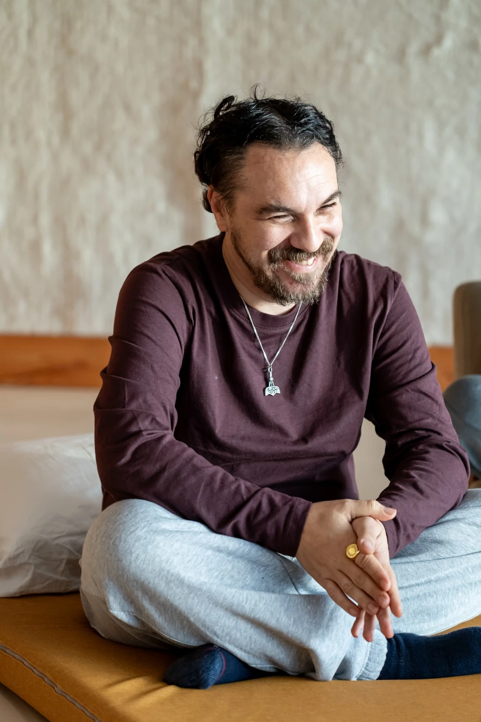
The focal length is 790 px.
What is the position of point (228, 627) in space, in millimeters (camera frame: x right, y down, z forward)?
(-19, 420, 1244)

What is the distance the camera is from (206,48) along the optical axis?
392cm

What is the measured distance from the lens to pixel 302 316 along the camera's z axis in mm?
1635

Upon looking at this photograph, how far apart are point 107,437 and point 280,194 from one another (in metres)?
0.55

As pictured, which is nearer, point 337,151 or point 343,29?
point 337,151

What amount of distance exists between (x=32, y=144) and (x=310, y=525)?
334 centimetres

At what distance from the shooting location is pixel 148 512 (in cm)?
131

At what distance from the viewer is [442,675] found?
1.29m

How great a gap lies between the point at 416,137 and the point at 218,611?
3064 millimetres

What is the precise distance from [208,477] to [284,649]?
0.30 m

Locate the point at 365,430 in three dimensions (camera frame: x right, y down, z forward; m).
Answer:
(0.60, 0.33, 3.78)

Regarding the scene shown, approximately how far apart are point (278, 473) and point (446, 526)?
34cm

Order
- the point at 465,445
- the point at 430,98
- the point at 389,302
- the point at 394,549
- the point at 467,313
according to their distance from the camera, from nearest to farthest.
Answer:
the point at 394,549 < the point at 389,302 < the point at 465,445 < the point at 467,313 < the point at 430,98

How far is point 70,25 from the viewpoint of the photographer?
3.98 meters

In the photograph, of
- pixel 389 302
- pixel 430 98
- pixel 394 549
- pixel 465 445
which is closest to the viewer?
pixel 394 549

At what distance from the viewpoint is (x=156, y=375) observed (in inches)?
57.1

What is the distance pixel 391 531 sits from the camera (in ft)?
4.46

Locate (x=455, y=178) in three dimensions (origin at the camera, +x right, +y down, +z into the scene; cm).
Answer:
(103, -88, 378)

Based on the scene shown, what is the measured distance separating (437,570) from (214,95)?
10.1 feet

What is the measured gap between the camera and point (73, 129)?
405 cm

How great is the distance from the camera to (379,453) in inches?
133

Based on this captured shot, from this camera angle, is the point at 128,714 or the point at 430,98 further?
the point at 430,98

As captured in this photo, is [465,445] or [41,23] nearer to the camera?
[465,445]
